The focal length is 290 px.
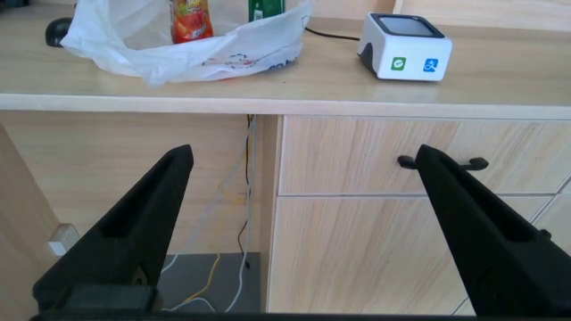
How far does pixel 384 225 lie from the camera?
505 millimetres

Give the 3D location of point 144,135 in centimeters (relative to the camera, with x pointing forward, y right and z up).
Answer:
(86.6, -42.2, 9.9)

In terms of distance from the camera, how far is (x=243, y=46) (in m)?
0.348

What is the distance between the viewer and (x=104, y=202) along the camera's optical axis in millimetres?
1050

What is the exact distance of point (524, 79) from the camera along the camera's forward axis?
1.343ft

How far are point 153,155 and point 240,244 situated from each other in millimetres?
521

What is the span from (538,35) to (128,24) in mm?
779

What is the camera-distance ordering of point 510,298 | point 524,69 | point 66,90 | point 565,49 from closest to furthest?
point 510,298 < point 66,90 < point 524,69 < point 565,49

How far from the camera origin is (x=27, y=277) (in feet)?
2.999

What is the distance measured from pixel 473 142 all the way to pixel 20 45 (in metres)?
0.672

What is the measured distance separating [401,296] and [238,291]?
0.646 meters

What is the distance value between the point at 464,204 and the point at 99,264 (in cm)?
10.8

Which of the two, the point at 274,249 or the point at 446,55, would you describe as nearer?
the point at 446,55

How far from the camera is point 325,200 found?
45.3cm

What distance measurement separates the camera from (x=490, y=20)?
68.3 centimetres

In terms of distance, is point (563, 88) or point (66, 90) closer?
point (66, 90)

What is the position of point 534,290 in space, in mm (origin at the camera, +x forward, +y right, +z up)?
(67, 58, -28)

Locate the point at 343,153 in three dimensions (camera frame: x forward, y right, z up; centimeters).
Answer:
(39.4, 7.9, 2.0)

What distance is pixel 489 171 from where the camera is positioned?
43.5 centimetres

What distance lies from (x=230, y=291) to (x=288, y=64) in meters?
0.957

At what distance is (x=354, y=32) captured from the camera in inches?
21.91

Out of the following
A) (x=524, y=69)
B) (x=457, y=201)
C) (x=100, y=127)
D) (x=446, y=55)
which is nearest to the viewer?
(x=457, y=201)

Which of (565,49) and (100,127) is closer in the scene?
(565,49)
